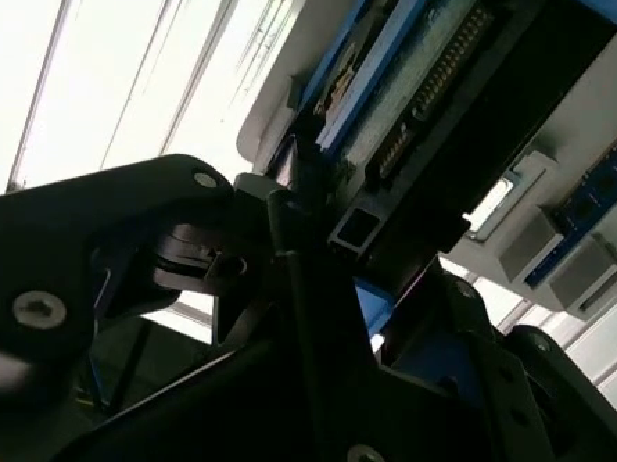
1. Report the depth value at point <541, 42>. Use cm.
It's 9.2 centimetres away.
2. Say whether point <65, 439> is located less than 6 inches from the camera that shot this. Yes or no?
Yes.
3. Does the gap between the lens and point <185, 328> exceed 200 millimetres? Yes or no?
Yes.
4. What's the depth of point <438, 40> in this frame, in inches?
4.1 inches.
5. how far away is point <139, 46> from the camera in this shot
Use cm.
It's about 24.9 centimetres away.
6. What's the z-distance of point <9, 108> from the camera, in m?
Roughly 0.266 metres.
